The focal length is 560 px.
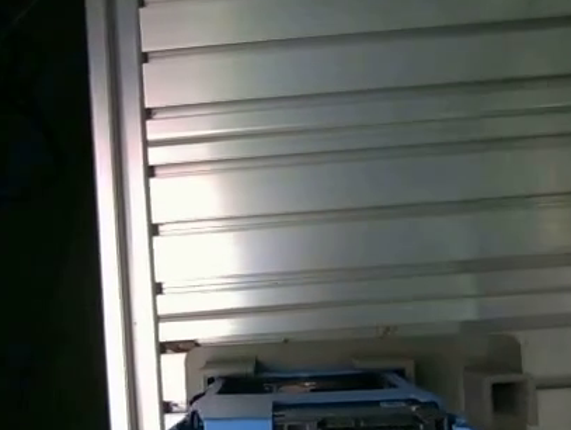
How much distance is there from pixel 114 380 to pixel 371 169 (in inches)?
8.78

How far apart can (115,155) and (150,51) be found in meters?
0.076

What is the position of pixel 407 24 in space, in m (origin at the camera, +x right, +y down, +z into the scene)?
(0.083, -0.129, 0.393)

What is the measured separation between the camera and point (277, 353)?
1.182ft

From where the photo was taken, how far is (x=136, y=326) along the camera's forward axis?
1.206ft

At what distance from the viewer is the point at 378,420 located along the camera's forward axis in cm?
21.0

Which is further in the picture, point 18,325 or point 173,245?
point 18,325

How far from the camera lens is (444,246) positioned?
37.4cm

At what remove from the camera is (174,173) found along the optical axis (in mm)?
380

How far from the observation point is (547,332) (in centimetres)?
36.8

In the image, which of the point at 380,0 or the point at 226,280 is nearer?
the point at 226,280

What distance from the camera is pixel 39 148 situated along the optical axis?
1.227m

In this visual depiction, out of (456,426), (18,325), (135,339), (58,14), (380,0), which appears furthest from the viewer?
(58,14)

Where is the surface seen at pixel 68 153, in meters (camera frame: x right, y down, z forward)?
(-0.486, -0.136, 1.228)

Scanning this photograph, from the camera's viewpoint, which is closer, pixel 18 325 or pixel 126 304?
pixel 126 304

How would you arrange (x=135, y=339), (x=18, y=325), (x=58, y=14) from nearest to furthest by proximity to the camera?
(x=135, y=339) → (x=18, y=325) → (x=58, y=14)

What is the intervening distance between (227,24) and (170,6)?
42 millimetres

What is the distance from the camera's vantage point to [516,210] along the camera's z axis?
378 millimetres

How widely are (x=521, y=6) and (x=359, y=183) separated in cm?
16.4

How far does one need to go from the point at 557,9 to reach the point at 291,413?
33.4cm

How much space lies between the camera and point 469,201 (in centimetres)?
37.8

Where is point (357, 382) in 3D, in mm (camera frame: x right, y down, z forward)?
(39, 91, 296)

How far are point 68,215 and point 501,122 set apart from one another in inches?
40.81
